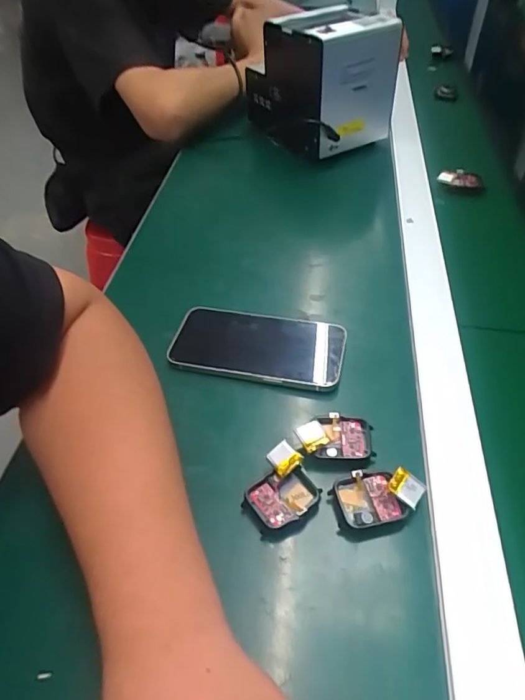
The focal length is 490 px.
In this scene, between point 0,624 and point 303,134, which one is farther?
point 303,134

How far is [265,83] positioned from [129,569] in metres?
0.67

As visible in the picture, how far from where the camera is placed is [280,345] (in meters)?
0.41

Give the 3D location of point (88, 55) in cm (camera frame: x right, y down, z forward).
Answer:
(-26.6, -45.1, 74.7)

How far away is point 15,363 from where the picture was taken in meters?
0.29

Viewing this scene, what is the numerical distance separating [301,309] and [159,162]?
0.48 metres

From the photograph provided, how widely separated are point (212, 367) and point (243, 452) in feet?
0.27

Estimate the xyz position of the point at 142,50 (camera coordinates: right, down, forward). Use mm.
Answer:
(-168, -418, 680)

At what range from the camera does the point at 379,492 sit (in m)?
0.32

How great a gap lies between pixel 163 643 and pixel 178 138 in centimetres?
67.4

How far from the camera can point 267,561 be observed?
11.99 inches

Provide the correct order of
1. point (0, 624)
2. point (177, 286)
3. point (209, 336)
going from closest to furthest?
point (0, 624) < point (209, 336) < point (177, 286)

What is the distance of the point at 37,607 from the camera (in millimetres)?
281

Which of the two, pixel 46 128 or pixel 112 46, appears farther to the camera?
pixel 46 128

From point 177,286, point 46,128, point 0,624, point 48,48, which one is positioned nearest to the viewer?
point 0,624

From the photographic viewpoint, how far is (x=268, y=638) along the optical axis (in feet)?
0.90

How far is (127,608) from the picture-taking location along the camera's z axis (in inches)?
9.02

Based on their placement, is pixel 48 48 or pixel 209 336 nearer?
pixel 209 336

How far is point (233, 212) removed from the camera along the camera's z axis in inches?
29.56

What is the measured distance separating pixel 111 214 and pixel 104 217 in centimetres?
4.1

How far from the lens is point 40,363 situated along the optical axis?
298 millimetres

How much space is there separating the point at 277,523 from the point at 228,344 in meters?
0.16

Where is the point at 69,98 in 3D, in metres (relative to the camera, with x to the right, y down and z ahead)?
(-0.335, -0.436, 0.847)
